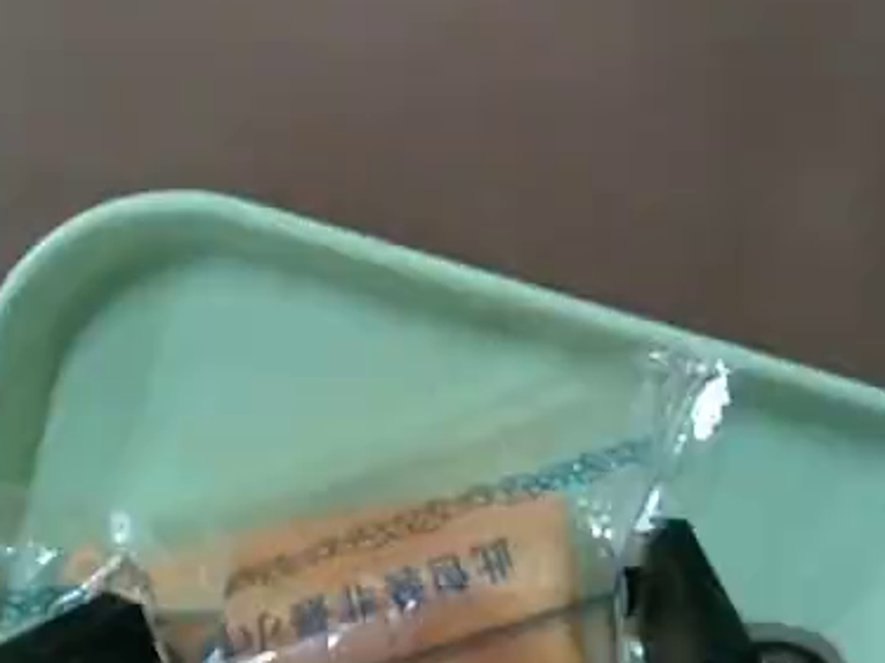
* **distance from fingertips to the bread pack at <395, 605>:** 2 cm
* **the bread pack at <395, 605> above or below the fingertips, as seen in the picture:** below
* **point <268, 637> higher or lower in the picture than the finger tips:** lower
